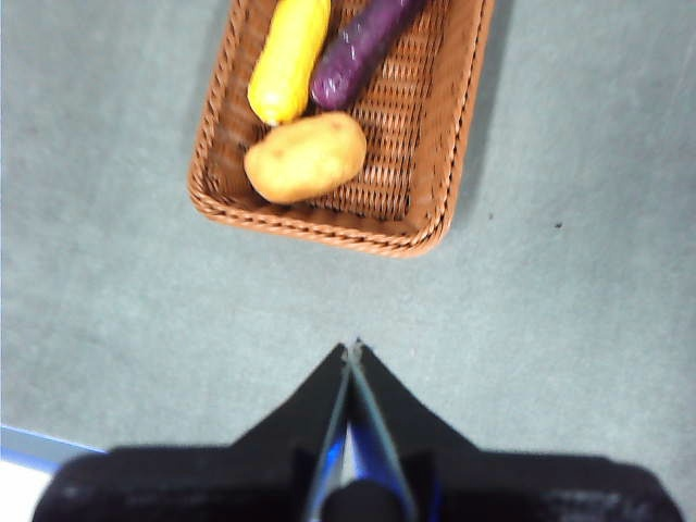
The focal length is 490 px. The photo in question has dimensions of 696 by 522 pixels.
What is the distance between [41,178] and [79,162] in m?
0.037

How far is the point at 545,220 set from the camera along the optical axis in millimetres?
399

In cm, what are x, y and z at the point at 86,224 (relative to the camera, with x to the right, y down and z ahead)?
(-23.3, -3.0, 42.5)

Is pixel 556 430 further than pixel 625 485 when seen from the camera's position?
Yes

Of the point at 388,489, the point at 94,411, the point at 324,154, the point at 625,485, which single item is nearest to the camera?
the point at 625,485

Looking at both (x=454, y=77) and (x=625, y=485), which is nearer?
(x=625, y=485)

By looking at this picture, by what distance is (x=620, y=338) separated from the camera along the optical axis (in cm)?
38.4

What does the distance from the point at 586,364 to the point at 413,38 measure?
30.1cm

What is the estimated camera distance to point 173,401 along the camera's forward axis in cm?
40.1

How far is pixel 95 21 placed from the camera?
45.3cm

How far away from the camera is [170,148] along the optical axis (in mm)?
430

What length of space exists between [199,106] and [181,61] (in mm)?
47

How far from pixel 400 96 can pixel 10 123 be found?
0.351m

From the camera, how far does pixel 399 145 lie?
0.404 metres

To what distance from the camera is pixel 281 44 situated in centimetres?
38.0

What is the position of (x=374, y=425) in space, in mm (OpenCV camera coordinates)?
(3, 30, 89)

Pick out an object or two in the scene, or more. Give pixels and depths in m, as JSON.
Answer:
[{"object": "potato", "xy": [305, 159], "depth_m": 0.349}, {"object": "basket", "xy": [397, 147], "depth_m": 0.406}, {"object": "eggplant", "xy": [358, 49], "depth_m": 0.373}, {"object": "yellow vegetable", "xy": [288, 57], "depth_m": 0.376}]

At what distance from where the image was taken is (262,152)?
0.355 m
